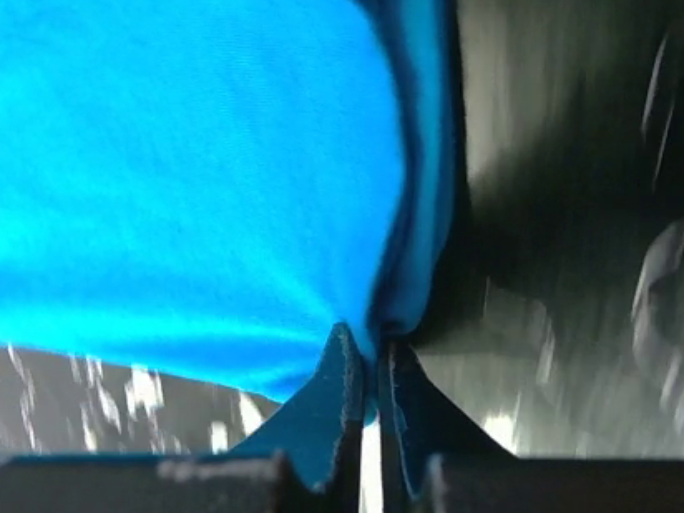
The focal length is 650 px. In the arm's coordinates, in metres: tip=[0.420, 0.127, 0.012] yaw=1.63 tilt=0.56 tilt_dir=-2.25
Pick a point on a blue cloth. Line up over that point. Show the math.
Blue cloth: pixel (146, 117)
Where the gripper would land: (374, 338)
Error right in the picture ~ -0.053 m
Error up in the picture ~ 0.047 m
Picture right, in the arm's axes = (cos(yaw), sin(yaw)) = (cos(1.63), sin(1.63)) = (-0.059, 0.998)
Picture up, in the arm's axes = (-sin(yaw), cos(yaw)) = (-0.998, -0.059)
Move = error right * picture right + error up * picture up = -0.053 * (-0.059, 0.998) + 0.047 * (-0.998, -0.059) = (-0.044, -0.056) m
Goal = tip + move = (0.420, 0.127) + (-0.044, -0.056) = (0.376, 0.071) m
Length of the move = sqrt((-0.044)**2 + (-0.056)**2) = 0.071 m
Lined up before moving (within 0.02 m)? 0.071 >= 0.02, so no
